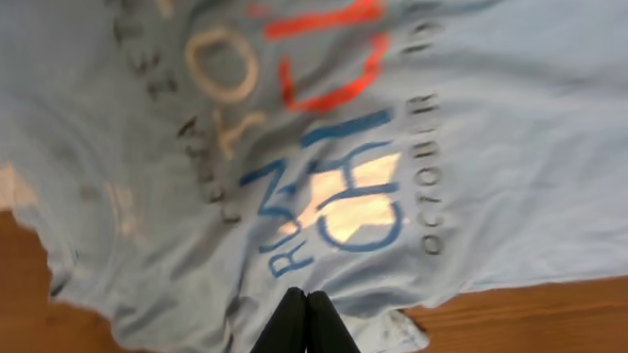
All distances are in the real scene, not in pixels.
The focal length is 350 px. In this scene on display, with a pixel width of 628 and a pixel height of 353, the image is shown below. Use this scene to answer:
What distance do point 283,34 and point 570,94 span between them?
164 millimetres

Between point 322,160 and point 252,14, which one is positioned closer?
point 252,14

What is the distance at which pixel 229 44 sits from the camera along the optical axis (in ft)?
0.559

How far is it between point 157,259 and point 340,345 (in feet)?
0.725

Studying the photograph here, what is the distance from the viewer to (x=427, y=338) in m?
0.324

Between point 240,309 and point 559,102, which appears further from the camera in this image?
point 240,309

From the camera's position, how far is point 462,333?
12.70 inches

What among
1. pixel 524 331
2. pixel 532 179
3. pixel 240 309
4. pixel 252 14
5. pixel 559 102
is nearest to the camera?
pixel 252 14

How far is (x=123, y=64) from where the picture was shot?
172mm

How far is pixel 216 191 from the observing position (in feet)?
0.715

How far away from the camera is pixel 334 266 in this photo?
0.262 metres

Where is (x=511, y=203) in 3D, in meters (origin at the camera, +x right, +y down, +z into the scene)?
(0.135, 0.018, 0.238)

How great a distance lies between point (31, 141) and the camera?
0.627ft

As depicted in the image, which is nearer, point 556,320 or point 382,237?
point 382,237

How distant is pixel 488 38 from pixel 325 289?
8.04 inches

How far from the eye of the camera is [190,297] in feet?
0.890

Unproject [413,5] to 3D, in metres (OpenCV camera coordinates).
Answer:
(0.047, -0.081, 0.167)

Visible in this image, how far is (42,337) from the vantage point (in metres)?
0.289

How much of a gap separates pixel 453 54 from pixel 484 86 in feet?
0.090

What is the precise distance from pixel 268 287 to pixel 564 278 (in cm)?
24.5

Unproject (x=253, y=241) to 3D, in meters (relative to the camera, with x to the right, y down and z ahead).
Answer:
(-0.043, 0.046, 0.243)

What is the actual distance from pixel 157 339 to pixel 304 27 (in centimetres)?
28.8

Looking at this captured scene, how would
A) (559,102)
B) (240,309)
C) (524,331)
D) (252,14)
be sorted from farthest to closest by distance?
1. (524,331)
2. (240,309)
3. (559,102)
4. (252,14)
